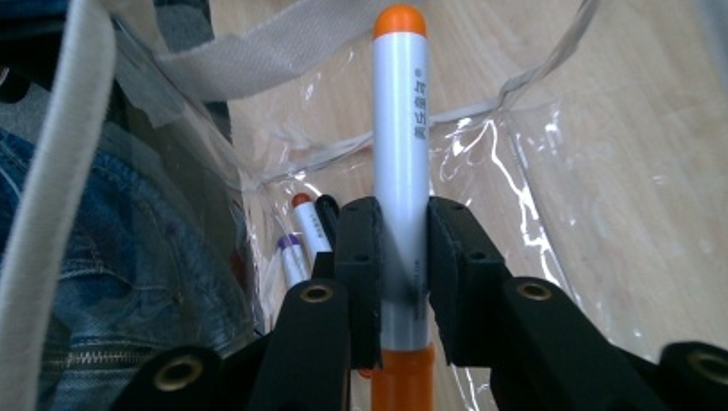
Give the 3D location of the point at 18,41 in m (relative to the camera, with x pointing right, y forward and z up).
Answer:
(-0.281, 0.317, 0.134)

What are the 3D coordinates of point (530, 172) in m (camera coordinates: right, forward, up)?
(0.126, 0.293, 0.025)

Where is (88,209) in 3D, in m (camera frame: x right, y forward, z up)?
(-0.189, 0.267, -0.003)

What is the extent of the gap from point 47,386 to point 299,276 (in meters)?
0.14

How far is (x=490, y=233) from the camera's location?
284 millimetres

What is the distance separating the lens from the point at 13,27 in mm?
307

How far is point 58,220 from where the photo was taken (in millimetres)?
88

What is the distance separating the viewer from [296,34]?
151 millimetres

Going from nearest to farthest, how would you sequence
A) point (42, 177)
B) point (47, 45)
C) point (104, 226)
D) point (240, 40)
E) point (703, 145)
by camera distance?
point (42, 177), point (240, 40), point (104, 226), point (703, 145), point (47, 45)

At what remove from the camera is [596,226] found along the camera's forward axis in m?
0.28

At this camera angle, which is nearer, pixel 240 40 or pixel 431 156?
pixel 240 40

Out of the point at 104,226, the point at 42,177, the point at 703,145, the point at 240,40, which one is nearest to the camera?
the point at 42,177

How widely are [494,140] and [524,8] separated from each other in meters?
0.12

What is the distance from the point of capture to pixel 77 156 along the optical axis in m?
0.09

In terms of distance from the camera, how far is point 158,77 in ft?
0.43

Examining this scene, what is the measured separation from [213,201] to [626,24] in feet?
1.22

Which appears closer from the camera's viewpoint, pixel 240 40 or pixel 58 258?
pixel 58 258

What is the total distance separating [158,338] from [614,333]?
306 mm

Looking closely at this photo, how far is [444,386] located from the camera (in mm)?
263

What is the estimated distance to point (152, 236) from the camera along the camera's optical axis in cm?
30.1

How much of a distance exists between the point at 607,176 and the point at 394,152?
255mm

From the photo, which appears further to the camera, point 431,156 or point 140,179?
point 140,179

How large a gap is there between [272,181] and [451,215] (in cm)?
22.2
